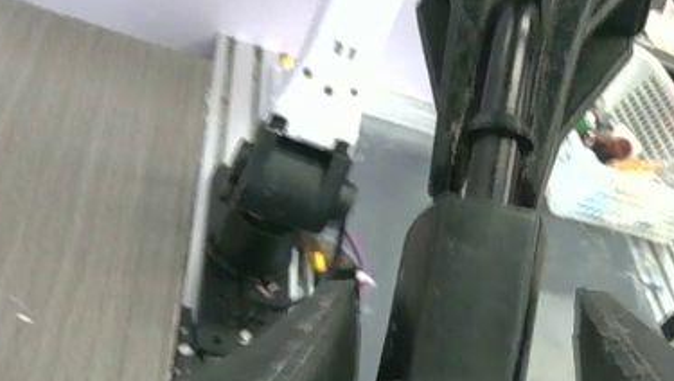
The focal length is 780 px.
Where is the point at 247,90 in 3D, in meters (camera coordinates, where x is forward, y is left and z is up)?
(0.830, 0.088, 0.103)

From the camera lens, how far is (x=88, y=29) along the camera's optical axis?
31.74 inches

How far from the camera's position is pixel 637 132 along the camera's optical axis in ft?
3.372

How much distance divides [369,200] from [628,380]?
2.272 ft

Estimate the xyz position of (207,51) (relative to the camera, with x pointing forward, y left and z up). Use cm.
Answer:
(86.6, 13.3, 14.9)

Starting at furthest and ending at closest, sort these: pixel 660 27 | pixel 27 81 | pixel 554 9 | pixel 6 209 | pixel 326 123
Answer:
pixel 660 27, pixel 27 81, pixel 6 209, pixel 326 123, pixel 554 9

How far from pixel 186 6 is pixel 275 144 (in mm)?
342

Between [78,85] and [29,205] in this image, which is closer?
[29,205]

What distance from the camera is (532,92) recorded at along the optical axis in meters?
0.143

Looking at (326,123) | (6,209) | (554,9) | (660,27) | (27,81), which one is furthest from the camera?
(660,27)

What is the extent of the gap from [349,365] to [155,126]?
2.098 feet

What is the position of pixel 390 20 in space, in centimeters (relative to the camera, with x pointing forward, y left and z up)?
(54.0, -3.9, 11.7)

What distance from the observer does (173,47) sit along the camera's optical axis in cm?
86.9

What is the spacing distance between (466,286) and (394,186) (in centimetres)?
69.5

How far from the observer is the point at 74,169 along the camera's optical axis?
66.9 cm

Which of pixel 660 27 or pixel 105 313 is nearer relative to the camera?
pixel 105 313

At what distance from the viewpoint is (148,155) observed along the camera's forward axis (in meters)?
0.712

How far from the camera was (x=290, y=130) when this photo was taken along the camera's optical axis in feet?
1.802

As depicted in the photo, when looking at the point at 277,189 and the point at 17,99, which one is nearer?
the point at 277,189

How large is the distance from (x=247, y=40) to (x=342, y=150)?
355 mm

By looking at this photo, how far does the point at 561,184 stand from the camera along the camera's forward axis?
33.72 inches

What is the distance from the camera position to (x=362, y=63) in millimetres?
546

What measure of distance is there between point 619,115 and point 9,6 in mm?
767
